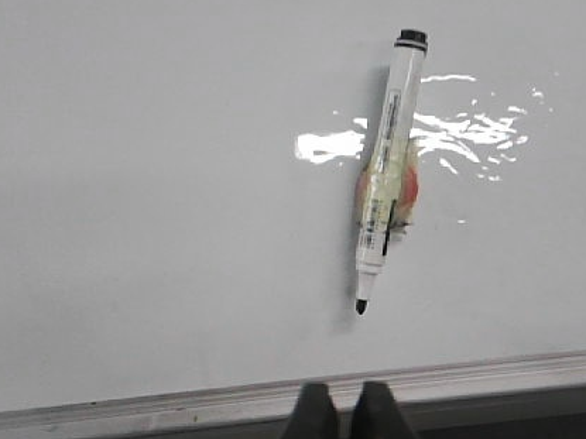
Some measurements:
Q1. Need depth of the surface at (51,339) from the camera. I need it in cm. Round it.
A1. It's 34 cm away.

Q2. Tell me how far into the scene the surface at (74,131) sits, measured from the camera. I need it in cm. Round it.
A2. 34 cm or so.

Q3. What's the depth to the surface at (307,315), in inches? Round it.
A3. Looks like 14 in.

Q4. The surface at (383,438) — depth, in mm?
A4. Roughly 91 mm.

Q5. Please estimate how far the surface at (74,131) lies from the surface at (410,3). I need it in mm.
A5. Straight line: 173 mm.

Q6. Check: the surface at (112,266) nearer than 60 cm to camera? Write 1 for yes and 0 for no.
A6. 1

